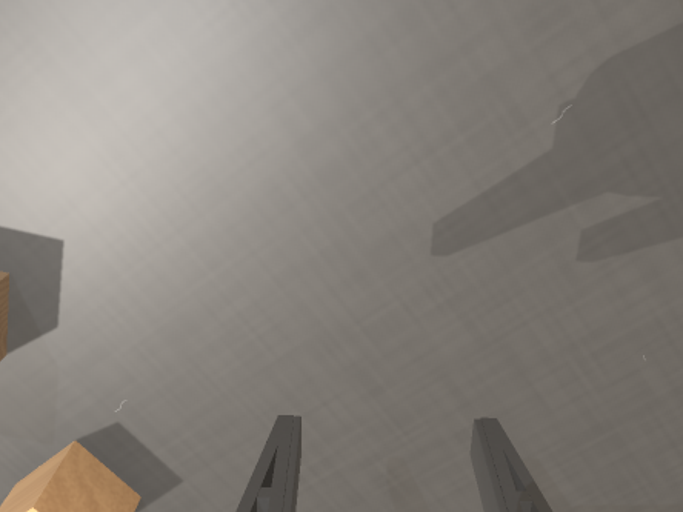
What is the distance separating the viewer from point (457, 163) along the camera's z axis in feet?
0.61

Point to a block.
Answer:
(63, 506)

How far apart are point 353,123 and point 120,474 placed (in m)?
0.15

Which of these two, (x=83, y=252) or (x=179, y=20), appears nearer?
(x=179, y=20)

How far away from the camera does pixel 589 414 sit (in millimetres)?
217

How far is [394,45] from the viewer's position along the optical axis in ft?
0.57

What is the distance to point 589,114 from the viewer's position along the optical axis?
0.589 feet

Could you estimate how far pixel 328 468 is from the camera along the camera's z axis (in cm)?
23.0

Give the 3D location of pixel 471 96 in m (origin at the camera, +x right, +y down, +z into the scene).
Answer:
(0.035, -0.043, 0.179)

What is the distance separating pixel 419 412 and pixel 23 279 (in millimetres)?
130

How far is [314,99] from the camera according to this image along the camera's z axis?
18.2cm

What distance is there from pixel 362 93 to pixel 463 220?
46mm

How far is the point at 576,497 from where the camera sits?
0.757ft

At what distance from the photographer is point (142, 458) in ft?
0.76

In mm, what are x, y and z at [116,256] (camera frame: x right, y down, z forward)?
(-67, 0, 203)

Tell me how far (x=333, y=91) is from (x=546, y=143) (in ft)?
0.20
